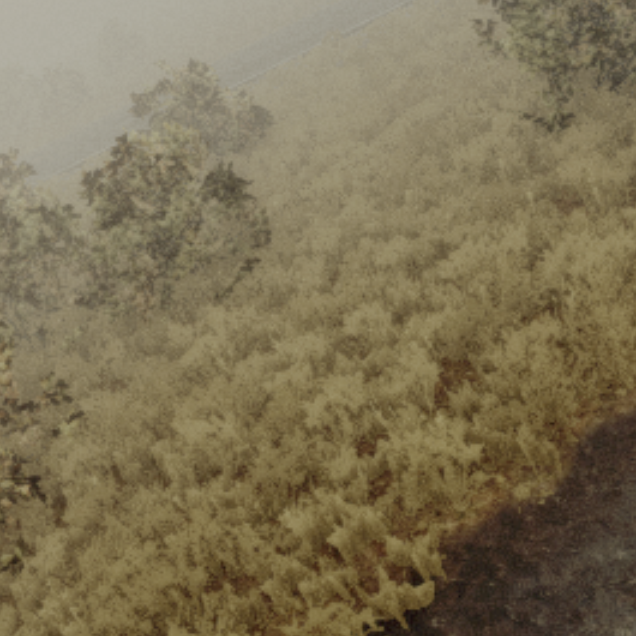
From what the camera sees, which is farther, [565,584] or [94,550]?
[94,550]

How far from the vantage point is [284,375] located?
300 inches

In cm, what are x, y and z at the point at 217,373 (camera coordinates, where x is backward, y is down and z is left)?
(-872, 61, 119)

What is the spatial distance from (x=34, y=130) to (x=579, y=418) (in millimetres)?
30992

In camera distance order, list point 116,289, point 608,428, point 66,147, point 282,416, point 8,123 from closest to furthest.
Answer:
point 608,428 < point 282,416 < point 116,289 < point 66,147 < point 8,123

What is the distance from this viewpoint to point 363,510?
6096 millimetres

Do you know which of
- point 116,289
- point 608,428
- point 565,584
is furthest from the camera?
point 116,289

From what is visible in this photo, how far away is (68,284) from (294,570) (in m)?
8.00

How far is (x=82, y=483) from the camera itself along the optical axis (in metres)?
7.46

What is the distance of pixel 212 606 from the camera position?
5.45 metres

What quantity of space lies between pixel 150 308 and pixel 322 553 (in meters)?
5.23

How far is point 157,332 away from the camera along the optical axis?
9909mm

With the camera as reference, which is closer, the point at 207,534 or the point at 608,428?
the point at 207,534

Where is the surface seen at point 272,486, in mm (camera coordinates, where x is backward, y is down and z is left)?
(-6381, 1343, 423)

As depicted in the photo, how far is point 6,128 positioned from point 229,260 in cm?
3015

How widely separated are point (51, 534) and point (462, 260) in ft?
15.9

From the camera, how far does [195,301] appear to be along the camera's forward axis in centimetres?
1106

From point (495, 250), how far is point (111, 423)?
4.30 m

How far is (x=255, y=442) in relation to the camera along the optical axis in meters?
7.39

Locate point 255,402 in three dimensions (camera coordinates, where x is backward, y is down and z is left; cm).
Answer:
(-807, 85, 70)

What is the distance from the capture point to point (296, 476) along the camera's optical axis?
20.9 feet

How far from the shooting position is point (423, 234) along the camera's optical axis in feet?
31.1
